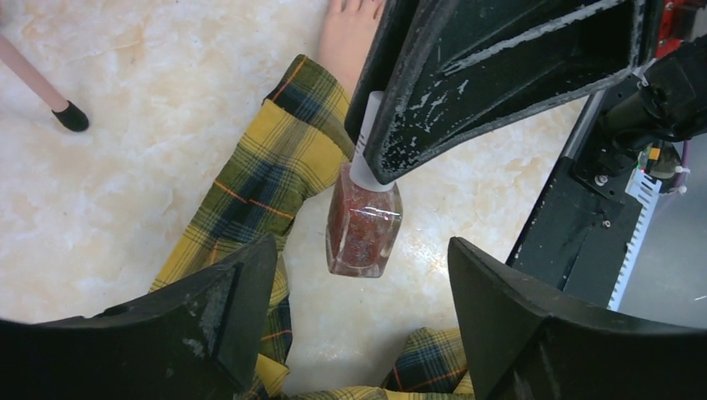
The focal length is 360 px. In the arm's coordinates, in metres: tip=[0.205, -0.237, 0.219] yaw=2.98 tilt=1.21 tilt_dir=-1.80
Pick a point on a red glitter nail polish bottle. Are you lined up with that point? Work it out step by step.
Red glitter nail polish bottle: at (363, 225)
Spot straight below the gripper: (359, 246)
Error right in the picture ≈ -0.004 m
Error up in the picture ≈ 0.001 m
Picture right, in the arm's axes = (cos(yaw), sin(yaw)) = (cos(2.98), sin(2.98)) = (-0.987, 0.161)
Picture up, in the arm's axes = (-sin(yaw), cos(yaw)) = (-0.161, -0.987)
Move = error right × picture right + error up × picture up = -0.004 × (-0.987, 0.161) + 0.001 × (-0.161, -0.987) = (0.004, -0.002) m
New position = tip + move = (0.205, -0.237) + (0.004, -0.002) = (0.209, -0.239) m
Length of the move = √(0.004² + (-0.002)²) = 0.004 m
Lined up (within 0.02 m)? 0.004 < 0.02, so yes
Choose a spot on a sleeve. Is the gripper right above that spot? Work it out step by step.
Sleeve: at (258, 178)
Spot straight below the gripper: (359, 246)
Error right in the picture ≈ -0.061 m
Error up in the picture ≈ 0.089 m
Picture right, in the arm's axes = (cos(yaw), sin(yaw)) = (cos(2.98), sin(2.98)) = (-0.987, 0.161)
Picture up, in the arm's axes = (-sin(yaw), cos(yaw)) = (-0.161, -0.987)
Move = error right × picture right + error up × picture up = -0.061 × (-0.987, 0.161) + 0.089 × (-0.161, -0.987) = (0.046, -0.098) m
New position = tip + move = (0.205, -0.237) + (0.046, -0.098) = (0.251, -0.335) m
Length of the move = √(0.046² + (-0.098)²) = 0.108 m
Lined up (within 0.02 m)? 0.108 ≥ 0.02, so no
